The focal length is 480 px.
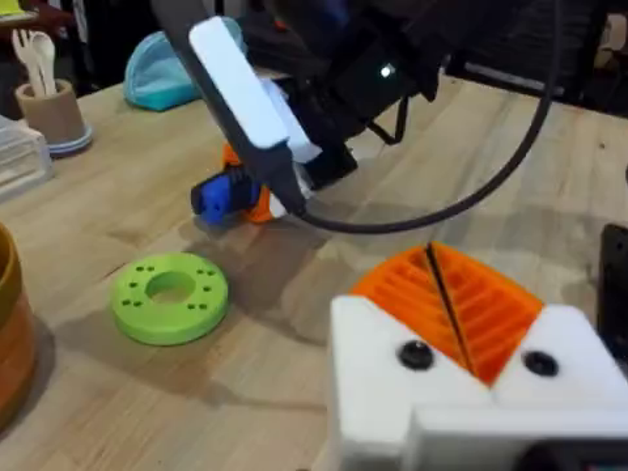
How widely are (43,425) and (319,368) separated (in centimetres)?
18.2

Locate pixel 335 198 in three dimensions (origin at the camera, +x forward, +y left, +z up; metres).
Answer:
(0.530, -0.024, 0.041)

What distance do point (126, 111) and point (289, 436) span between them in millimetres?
528

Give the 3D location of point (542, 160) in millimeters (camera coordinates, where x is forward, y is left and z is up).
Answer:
(655, -311, 102)

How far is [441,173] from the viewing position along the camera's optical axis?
1.966ft

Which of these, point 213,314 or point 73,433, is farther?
point 213,314

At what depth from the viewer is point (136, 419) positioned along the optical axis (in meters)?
0.30

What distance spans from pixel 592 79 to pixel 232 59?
5.402ft

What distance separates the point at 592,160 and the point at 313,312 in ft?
1.66

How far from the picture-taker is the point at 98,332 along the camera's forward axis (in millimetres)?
353

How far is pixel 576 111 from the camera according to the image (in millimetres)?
818

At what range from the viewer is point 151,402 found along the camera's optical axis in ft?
1.02

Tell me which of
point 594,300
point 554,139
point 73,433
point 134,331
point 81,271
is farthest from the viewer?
point 554,139

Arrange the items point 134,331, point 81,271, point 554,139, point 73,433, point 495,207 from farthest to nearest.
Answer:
point 554,139 → point 495,207 → point 81,271 → point 134,331 → point 73,433

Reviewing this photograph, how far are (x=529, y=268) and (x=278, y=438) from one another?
0.977 feet

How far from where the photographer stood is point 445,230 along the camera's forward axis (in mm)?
500

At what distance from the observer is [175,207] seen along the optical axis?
1.606 ft

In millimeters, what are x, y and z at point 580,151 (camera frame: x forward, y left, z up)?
(689, -381, 121)

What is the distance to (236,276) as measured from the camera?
415mm

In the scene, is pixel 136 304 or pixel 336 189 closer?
pixel 136 304

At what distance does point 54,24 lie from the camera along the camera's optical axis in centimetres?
132.9

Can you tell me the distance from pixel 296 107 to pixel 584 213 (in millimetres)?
372

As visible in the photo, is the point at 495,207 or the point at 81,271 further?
the point at 495,207
